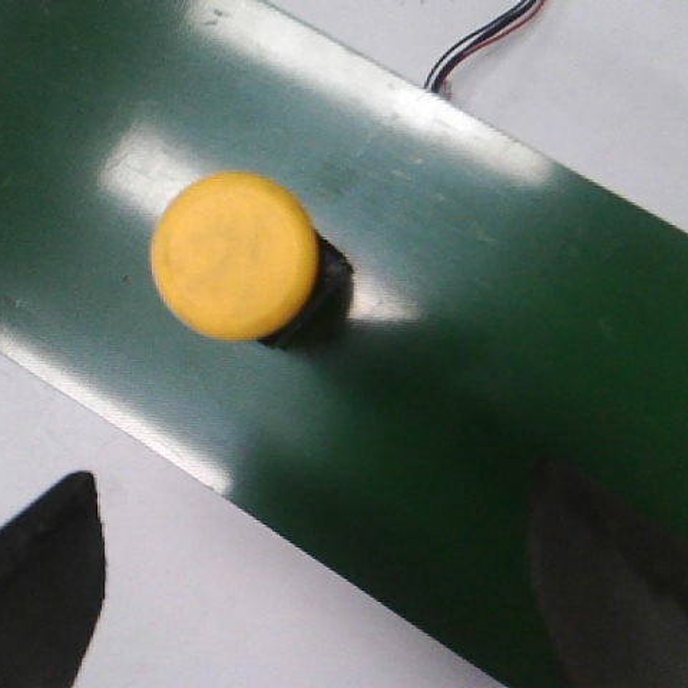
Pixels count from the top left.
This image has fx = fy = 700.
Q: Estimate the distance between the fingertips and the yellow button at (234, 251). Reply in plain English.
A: Straight-line range from the fingertips to the yellow button at (234, 251): 2.0 inches.
